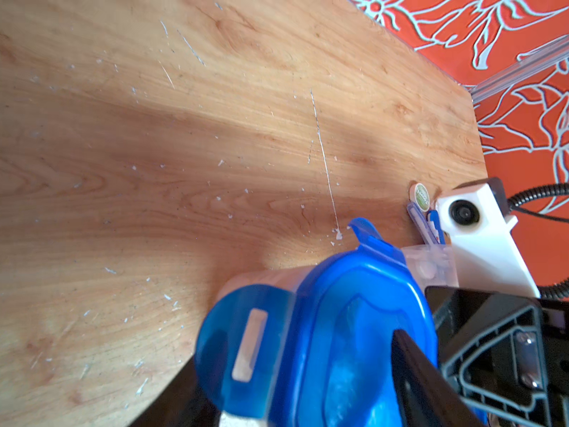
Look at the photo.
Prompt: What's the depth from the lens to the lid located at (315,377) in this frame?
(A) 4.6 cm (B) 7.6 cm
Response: (B) 7.6 cm

